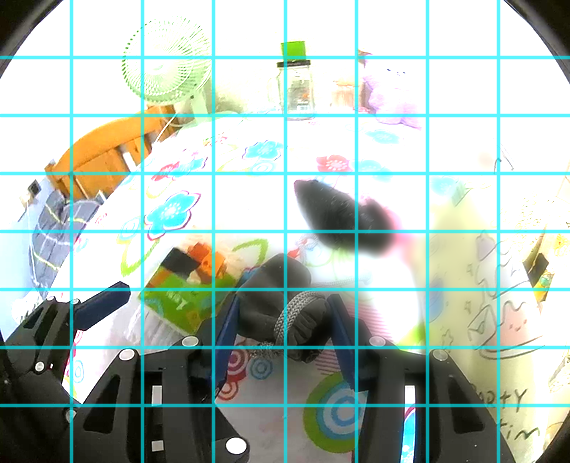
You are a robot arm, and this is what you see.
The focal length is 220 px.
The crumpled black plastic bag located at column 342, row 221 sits 15.8 cm from the camera.
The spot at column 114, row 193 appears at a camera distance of 34.1 cm.
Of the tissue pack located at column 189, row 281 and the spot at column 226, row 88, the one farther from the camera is the spot at column 226, row 88.
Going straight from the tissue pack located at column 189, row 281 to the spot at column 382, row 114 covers 48.0 cm.
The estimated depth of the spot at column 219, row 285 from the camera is 14.7 cm.
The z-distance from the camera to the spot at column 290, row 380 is 12.3 cm.
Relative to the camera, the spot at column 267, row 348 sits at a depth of 10.5 cm.
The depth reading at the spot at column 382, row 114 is 37.9 cm.
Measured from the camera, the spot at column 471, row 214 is 7.7 cm away.
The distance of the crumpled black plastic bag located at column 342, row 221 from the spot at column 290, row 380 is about 11.8 cm.
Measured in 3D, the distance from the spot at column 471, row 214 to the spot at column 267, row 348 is 12.4 cm.
